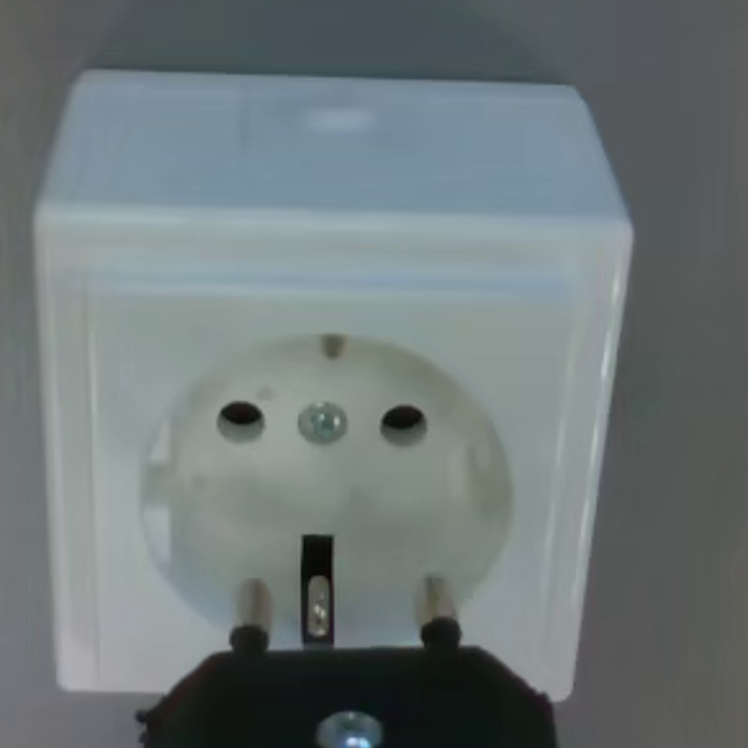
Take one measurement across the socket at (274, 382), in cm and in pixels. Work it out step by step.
Real span ≈ 5.8 cm
Opposite edges: (42, 380), (608, 387)
Span in pixels = sqrt((608 - 42)^2 + (387 - 380)^2) = 566 px
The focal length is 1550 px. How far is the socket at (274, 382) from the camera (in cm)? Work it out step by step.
Distance = focal length * real span / span in pixels = 1550 * 5.8 / 566 = 15.9 cm
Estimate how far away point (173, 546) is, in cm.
17.2
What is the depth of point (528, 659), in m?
0.176
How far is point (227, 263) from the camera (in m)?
0.152
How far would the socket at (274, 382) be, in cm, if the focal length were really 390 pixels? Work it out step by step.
Distance = focal length * real span / span in pixels = 390 * 5.8 / 566 = 4.0 cm
